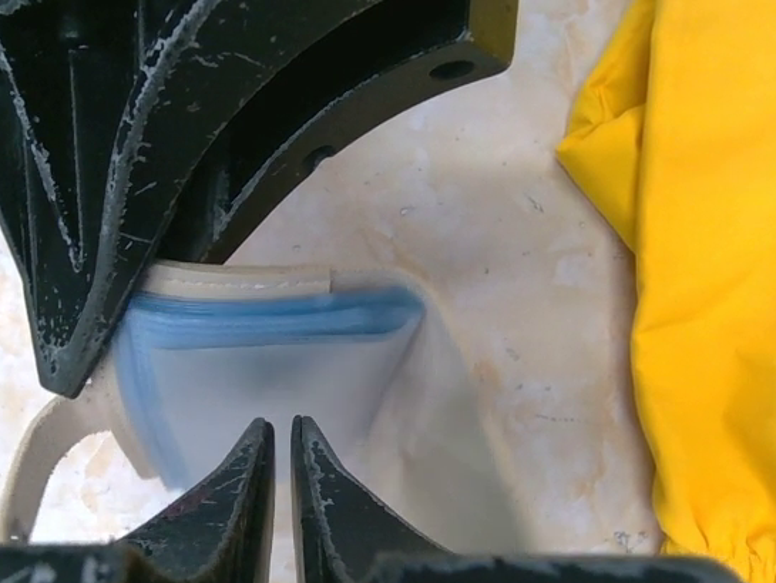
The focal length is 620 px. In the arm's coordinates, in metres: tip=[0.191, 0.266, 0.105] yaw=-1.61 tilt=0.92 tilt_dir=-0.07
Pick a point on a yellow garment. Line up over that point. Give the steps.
Yellow garment: pixel (732, 146)
Spot straight below the gripper: (277, 411)
Gap right in the image ≈ 0.153 m
Gap up in the image ≈ 0.092 m
Image right, in the arm's axes = (cos(yaw), sin(yaw)) = (cos(-1.61), sin(-1.61)) = (-0.039, -0.999)
Image up, in the arm's axes = (-sin(yaw), cos(yaw)) = (0.999, -0.039)
Move = gap right × image right + gap up × image up = 0.153 × (-0.039, -0.999) + 0.092 × (0.999, -0.039) = (0.086, -0.156) m
New position = tip + move = (0.191, 0.266) + (0.086, -0.156) = (0.277, 0.110) m
Distance to move = √(0.086² + (-0.156)²) = 0.178 m
Lined up already (within 0.02 m)? 0.178 ≥ 0.02, so no
